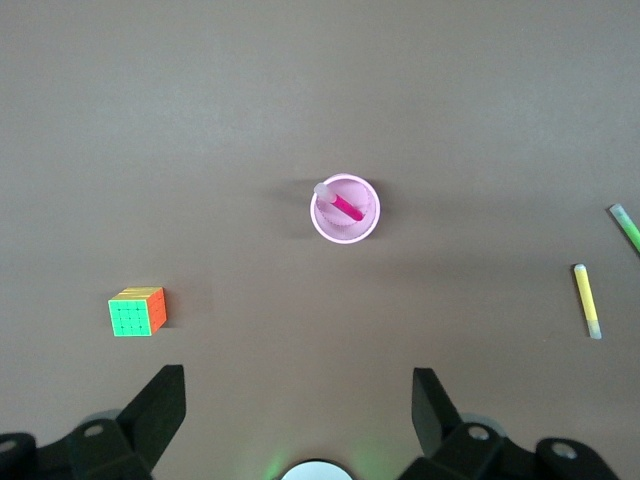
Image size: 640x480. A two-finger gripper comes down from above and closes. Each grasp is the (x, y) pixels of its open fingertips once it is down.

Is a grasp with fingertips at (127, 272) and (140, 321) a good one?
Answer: No

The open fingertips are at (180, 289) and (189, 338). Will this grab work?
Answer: No

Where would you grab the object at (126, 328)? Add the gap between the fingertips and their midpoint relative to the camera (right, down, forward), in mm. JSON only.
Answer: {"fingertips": [[118, 291], [161, 330]], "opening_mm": 90, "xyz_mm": [-290, 106, 611]}

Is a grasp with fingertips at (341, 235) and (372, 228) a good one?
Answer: No

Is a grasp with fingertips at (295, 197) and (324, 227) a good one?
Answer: No

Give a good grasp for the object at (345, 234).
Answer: [[339, 216], [341, 161]]

